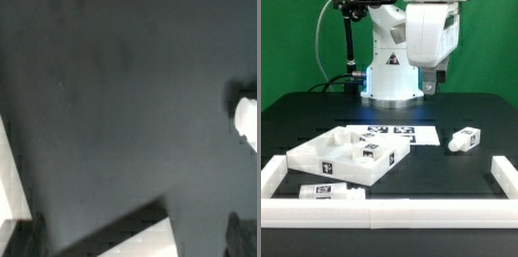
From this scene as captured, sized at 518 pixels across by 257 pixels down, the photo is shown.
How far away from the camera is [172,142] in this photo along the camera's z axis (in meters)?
0.159

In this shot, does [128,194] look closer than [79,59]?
No

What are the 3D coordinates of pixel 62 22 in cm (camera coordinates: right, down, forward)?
(-4.3, -3.8, 13.7)

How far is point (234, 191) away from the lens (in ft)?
0.558

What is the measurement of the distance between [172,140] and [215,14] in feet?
0.184

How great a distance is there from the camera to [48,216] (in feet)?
0.537

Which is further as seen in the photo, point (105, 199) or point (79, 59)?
point (105, 199)

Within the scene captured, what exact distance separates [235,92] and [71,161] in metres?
0.121

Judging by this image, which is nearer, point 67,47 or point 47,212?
point 67,47

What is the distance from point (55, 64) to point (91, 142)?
0.039 m

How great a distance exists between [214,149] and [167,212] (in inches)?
1.74

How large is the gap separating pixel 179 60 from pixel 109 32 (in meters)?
0.049

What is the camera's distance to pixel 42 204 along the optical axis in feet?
0.529

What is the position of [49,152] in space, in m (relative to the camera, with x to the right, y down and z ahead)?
(-0.057, 0.010, 0.153)

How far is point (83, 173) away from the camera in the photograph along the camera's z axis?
0.159 m

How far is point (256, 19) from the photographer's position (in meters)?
0.146

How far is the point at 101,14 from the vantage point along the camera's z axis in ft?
0.451

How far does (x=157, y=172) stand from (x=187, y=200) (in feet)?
0.092

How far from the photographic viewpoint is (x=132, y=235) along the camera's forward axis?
0.563 feet

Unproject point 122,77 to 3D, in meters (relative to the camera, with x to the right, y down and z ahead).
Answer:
(-0.004, -0.020, 0.146)

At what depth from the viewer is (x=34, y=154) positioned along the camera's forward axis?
0.501ft
